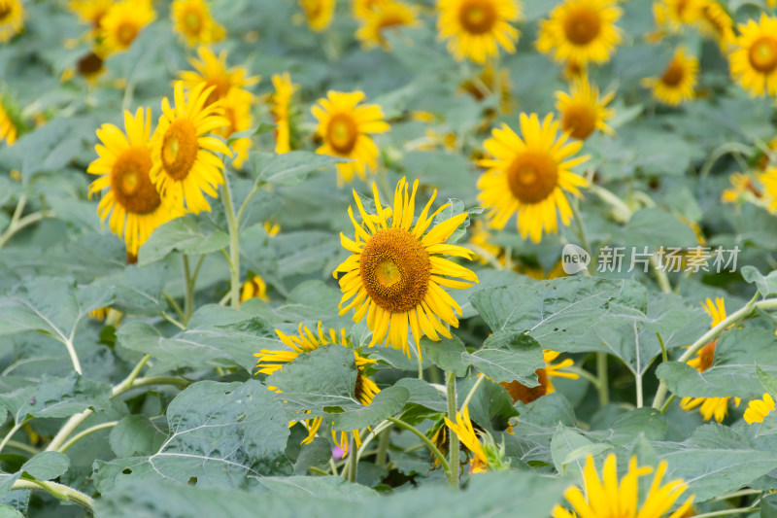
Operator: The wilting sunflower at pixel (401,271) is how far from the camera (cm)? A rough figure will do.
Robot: 133
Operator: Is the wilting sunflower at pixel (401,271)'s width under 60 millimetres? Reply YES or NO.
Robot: NO
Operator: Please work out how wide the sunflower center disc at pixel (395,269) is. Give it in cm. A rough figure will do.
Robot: 9
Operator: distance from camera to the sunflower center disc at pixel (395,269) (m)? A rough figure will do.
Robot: 1.34
